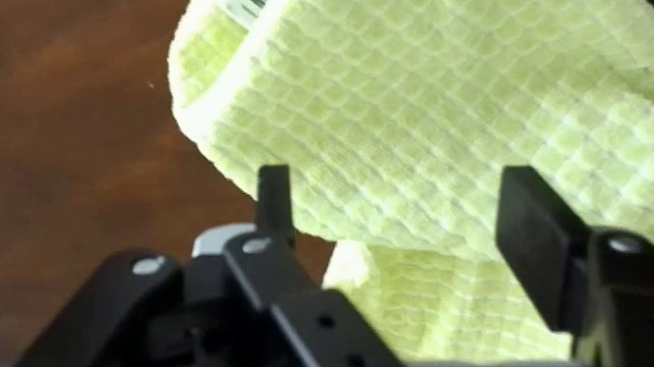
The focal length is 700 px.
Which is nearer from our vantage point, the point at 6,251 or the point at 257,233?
the point at 257,233

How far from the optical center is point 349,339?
9.4 centimetres

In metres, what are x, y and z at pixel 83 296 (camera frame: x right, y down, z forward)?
(-0.038, 0.018, 0.108)

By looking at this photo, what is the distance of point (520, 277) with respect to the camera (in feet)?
0.517

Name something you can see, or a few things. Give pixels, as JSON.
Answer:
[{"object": "light green towel", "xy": [438, 47]}]

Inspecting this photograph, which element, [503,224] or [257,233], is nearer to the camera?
[257,233]

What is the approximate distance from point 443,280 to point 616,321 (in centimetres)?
18.6

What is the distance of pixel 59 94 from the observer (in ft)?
1.238

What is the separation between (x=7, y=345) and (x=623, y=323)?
510mm

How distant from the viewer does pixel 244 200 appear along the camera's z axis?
1.233 feet

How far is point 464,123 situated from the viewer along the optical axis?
23.9cm

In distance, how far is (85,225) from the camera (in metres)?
0.425

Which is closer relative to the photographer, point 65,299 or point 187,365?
point 187,365

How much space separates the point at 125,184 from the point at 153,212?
2.3cm

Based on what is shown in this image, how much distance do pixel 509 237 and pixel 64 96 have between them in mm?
290

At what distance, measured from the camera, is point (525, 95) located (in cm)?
23.3

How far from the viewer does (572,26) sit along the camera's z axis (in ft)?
0.709

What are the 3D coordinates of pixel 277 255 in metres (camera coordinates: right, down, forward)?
(-0.009, 0.012, 0.122)
